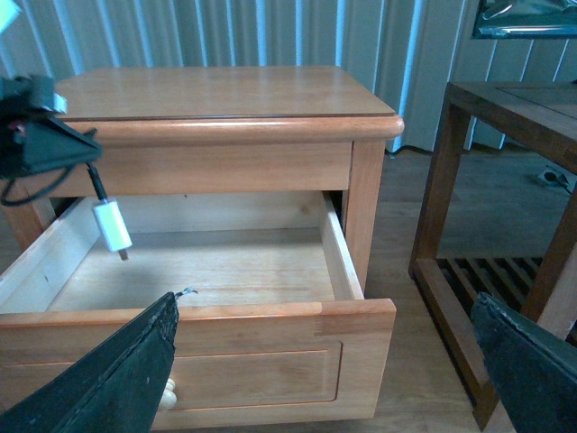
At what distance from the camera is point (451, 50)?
1.414 meters

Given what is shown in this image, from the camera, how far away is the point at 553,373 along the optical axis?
0.237 ft

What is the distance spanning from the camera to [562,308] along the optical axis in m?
0.431

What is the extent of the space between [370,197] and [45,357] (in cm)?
35.5

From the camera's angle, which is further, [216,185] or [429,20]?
[429,20]

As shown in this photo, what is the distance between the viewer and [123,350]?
2.90 inches

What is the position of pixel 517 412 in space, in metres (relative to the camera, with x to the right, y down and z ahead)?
(0.053, 0.044, 0.083)

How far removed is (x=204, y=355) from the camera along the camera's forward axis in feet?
0.914

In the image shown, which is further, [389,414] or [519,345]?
[389,414]

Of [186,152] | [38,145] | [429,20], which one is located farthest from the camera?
[429,20]

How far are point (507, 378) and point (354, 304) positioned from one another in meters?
0.185

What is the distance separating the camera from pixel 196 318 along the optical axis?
0.852ft

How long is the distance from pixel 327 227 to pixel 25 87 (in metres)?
0.335

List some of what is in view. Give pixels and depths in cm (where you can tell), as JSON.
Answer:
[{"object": "dark wooden side table", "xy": [521, 115], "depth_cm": 47.9}, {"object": "nightstand", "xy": [217, 90]}, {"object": "charger", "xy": [114, 226], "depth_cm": 29.9}]

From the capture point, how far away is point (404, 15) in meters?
1.370

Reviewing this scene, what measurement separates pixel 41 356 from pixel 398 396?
562 millimetres

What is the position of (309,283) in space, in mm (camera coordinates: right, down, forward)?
(26, 78, 450)

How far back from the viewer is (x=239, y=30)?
1.413 meters
